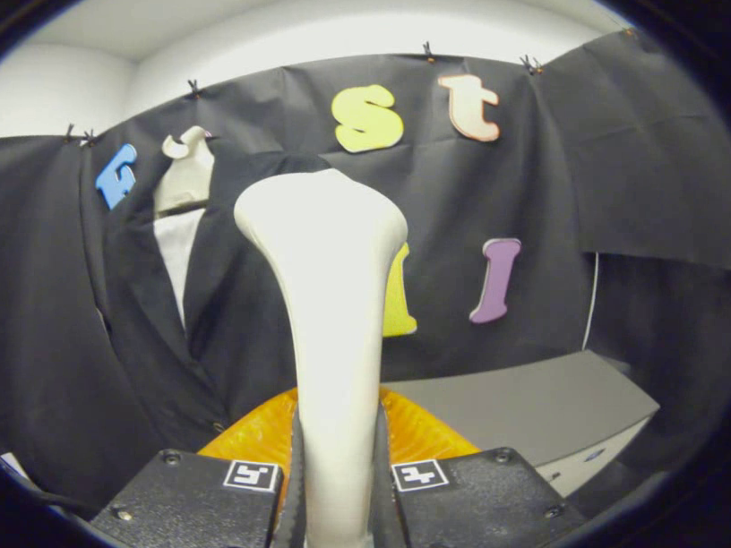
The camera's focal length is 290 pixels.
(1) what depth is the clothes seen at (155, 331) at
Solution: Roughly 29.2 cm.
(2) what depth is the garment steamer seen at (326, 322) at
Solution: Roughly 12.1 cm.
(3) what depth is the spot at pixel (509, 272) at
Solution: Roughly 76.7 cm.
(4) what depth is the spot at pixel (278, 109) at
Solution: Roughly 65.2 cm.
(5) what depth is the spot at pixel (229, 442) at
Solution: Roughly 7.8 cm.
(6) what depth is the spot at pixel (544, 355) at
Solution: Roughly 79.5 cm.
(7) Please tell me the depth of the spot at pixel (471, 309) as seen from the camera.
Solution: Roughly 77.2 cm.
